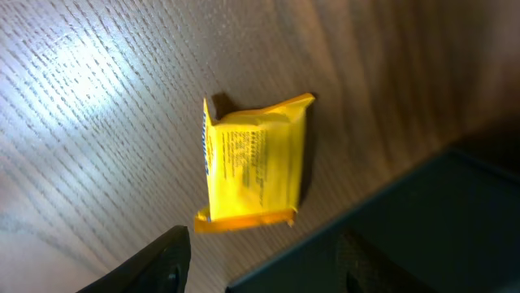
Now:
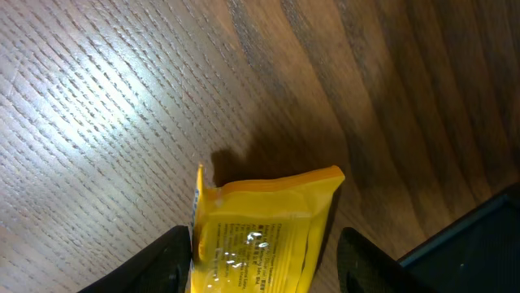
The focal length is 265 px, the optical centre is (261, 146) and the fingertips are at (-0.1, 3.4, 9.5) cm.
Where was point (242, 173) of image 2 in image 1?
[237, 109]
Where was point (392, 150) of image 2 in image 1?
[371, 101]
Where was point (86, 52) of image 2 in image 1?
out of view
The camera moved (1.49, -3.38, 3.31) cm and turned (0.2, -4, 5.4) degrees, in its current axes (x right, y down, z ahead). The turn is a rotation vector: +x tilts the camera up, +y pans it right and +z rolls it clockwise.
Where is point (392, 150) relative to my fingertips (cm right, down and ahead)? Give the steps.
In image 1: (371, 101)
Lens distortion: small
Corrected for the turn = (371, 101) rotated by (-0.2, 4, -5.4) degrees = (388, 89)
Shift in y = 89 - 150 = -61 px
Pixels from centre = 89 - 146 = -57 px
Depth = (focal length · move down - pixels from centre · move ahead) / shift = (265 · (-3.38) - (-57) · 3.31) / (-61) = (-895.7 - (-188.67)) / (-61) = -707.03 / (-61) = 11.6 cm
Right of the camera = (x - centre x) · depth / focal length = (392 - 261) · 11.6 / 265 = 5.7 cm
Down from the camera = (y - centre y) · depth / focal length = (150 - 146) · 11.6 / 265 = 0.2 cm
Offset = (right, down, depth) - fingertips = (5.7, 0.2, 11.6) - (-0.1, 3.4, 9.5) = (5.8, -3.2, 2.1) cm
Between the fingers? no
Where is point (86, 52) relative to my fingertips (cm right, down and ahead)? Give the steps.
In image 1: out of view, so can't triangulate
Estimated depth ≈ 9.5 cm
Right of the camera = (x - centre x) · depth / focal length = (86 - 261) · 9.5 / 265 = -6.3 cm
Down from the camera = (y - centre y) · depth / focal length = (52 - 146) · 9.5 / 265 = -3.4 cm
Offset = (right, down, depth) - fingertips = (-6.3, -3.4, 9.5) - (-0.1, 3.4, 9.5) = (-6.2, -6.8, 0.0) cm
Between the fingers? no
